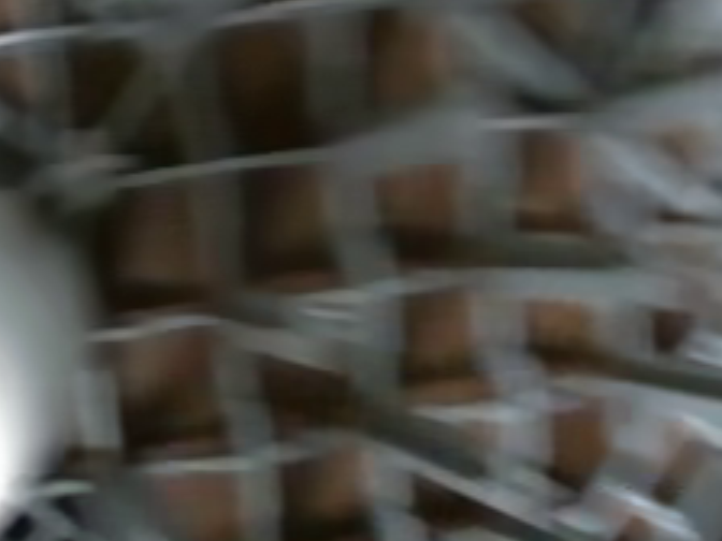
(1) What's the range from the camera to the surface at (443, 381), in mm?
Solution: 304 millimeters
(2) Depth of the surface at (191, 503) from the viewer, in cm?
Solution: 28.1 centimeters
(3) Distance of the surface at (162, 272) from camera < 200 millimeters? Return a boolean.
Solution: false
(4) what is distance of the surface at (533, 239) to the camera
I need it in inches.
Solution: 12.2 inches
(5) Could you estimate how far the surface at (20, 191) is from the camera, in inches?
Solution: 10.2 inches
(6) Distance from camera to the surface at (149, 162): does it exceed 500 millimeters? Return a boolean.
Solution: false
